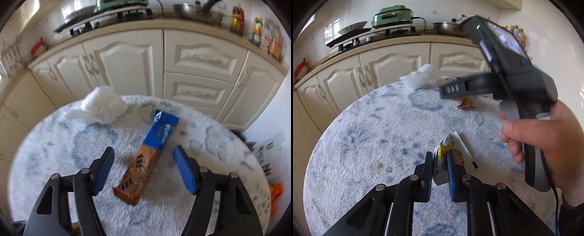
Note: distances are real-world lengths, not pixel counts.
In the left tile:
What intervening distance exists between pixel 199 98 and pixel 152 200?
616mm

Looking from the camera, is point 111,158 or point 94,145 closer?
point 111,158

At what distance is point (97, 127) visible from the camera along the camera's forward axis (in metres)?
0.150

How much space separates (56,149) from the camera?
0.444 ft

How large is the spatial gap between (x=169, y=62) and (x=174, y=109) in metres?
0.389

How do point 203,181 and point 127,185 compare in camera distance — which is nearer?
point 203,181

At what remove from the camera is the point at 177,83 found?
1.760 feet

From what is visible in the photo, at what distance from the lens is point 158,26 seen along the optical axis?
316 mm

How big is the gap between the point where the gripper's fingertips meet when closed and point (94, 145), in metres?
0.064

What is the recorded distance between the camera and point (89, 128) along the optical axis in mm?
151

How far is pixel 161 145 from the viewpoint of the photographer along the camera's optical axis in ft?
0.376

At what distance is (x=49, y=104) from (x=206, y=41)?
1423 mm

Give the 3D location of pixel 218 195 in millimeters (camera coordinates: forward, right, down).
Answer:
(81, 83, 84)

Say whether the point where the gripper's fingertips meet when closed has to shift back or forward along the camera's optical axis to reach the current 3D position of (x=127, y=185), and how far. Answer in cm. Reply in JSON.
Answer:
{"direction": "back", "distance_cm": 3.8}

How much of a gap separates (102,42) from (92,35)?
0.209 ft

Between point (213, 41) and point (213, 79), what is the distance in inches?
7.98

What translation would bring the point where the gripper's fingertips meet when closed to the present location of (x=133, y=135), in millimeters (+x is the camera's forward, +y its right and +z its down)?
(8, -12, -17)

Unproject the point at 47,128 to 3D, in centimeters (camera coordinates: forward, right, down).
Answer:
(16.1, -18.8, 1.8)

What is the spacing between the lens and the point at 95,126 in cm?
15.0

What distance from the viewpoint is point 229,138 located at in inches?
4.60

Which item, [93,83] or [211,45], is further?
[93,83]

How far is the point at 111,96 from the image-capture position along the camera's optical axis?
131mm

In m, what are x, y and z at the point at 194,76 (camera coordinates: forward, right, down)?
(0.477, 0.249, -0.206)

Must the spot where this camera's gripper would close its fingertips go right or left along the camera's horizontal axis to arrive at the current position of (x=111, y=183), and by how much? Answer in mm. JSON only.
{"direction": "left", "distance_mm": 35}

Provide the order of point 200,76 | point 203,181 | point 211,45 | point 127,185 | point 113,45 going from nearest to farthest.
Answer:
point 203,181, point 127,185, point 211,45, point 113,45, point 200,76

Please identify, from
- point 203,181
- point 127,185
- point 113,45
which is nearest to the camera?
point 203,181

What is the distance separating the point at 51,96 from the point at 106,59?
33.01 inches
